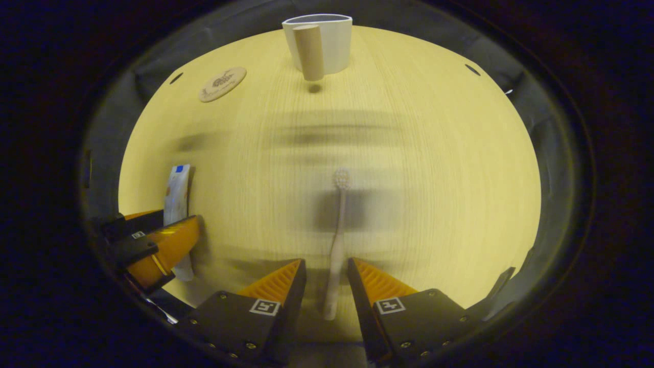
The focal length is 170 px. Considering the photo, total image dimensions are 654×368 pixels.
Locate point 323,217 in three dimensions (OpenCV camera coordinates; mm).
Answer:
(-4, 29, 143)

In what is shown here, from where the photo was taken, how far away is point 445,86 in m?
0.161

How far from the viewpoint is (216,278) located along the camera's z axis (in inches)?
5.39

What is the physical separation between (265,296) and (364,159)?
14.9cm

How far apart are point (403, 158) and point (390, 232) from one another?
8.1 cm

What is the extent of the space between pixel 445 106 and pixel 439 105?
0.040 feet

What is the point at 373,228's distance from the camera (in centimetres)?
14.1

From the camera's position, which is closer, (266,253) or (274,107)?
(266,253)

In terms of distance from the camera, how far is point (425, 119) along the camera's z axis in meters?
0.153

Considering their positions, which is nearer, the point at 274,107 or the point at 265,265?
the point at 265,265

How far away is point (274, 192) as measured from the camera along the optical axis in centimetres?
14.7

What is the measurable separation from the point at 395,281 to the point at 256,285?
98 millimetres

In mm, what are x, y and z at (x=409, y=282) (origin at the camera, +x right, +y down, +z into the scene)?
(85, 113, 131)

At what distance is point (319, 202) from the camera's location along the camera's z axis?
0.145 metres

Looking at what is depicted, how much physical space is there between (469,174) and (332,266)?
192 mm

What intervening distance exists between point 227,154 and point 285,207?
96 millimetres

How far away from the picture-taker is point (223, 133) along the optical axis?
15.8 cm

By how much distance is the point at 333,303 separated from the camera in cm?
12.6

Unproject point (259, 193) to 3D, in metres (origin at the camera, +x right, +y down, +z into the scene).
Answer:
(-0.066, 0.006, 0.148)

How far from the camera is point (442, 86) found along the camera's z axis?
161mm
